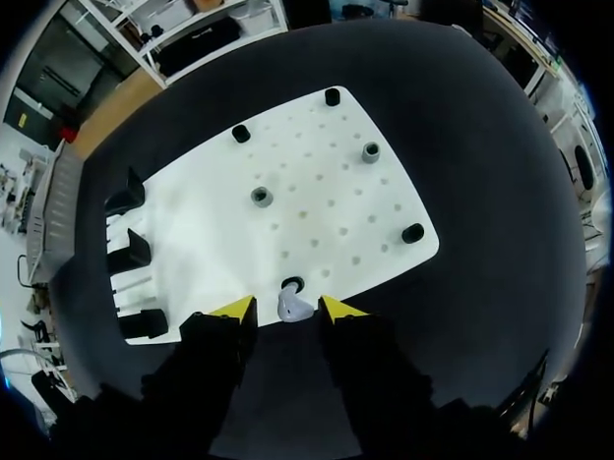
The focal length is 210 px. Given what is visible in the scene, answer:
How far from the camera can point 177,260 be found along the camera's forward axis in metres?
0.140

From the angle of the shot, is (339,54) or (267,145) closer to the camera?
(267,145)

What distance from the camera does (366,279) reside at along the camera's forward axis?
124 millimetres

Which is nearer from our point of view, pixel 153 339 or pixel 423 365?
pixel 423 365

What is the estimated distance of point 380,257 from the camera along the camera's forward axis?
12.4cm

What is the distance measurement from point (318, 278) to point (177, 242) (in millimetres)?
113

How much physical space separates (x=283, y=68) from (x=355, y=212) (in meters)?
0.177

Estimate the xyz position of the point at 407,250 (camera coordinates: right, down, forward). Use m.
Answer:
(0.065, 0.013, 0.123)

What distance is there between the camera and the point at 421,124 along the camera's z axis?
14.3 cm

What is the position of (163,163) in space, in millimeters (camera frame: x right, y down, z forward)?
(-147, -68, 170)

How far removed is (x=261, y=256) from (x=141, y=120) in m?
0.281

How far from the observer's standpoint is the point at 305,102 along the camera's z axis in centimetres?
15.2

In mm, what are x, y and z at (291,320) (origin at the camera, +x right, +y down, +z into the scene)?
(-7, 43, 92)

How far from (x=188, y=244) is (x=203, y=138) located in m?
0.103

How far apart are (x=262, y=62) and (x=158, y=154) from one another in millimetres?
160

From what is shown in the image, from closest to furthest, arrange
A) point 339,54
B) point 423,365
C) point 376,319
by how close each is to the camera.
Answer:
1. point 376,319
2. point 423,365
3. point 339,54

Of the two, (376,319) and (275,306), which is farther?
(275,306)

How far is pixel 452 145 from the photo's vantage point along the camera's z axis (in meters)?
0.136

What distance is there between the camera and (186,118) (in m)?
0.178

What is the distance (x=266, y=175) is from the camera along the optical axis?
0.144m

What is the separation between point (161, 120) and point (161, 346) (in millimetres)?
258

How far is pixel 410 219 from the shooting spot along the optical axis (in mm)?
126

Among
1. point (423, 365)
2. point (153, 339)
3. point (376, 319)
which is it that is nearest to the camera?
point (376, 319)
